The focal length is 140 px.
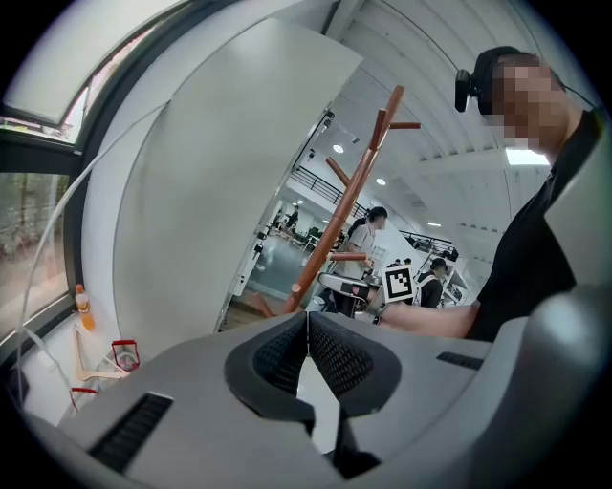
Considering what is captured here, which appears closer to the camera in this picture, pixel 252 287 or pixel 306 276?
pixel 306 276

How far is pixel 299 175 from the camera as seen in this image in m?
5.319

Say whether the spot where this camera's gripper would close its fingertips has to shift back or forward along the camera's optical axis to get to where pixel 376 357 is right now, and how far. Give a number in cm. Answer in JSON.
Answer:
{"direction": "back", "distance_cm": 5.9}

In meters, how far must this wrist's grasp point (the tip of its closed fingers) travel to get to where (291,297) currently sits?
0.238

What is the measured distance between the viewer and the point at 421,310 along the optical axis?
0.795ft

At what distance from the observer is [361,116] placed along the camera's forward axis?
153.8 centimetres

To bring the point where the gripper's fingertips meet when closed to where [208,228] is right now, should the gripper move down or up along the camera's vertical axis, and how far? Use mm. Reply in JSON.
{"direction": "up", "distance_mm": 92}

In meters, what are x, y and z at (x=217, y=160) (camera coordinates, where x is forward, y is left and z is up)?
(0.294, 0.218, 0.205)

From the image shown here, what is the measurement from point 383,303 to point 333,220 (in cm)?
20.3

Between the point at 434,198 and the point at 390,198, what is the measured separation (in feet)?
8.150

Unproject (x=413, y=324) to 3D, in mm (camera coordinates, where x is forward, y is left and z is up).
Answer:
(234, -220, -166)

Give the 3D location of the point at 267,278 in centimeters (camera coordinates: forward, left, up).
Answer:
(226.2, 63.1, -56.1)

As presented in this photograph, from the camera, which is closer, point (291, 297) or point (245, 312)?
point (291, 297)

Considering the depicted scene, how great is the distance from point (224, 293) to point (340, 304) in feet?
1.023

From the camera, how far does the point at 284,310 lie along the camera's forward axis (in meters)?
0.337

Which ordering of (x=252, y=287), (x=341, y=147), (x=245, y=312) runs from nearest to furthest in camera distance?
(x=245, y=312)
(x=252, y=287)
(x=341, y=147)

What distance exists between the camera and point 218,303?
36.5cm

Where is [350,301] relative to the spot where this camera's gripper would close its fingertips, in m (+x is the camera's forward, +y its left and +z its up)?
(0.176, -0.085, -0.068)

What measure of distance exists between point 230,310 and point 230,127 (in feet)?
5.492

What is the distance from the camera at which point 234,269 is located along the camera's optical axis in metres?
0.356

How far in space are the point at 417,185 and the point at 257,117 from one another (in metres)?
2.804

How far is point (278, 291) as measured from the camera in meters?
2.138

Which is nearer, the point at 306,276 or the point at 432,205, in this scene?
the point at 306,276

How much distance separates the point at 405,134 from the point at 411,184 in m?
0.914

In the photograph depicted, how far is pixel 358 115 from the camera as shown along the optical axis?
1.540m

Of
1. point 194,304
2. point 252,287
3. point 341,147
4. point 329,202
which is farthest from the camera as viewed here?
point 329,202

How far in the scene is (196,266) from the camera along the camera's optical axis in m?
0.334
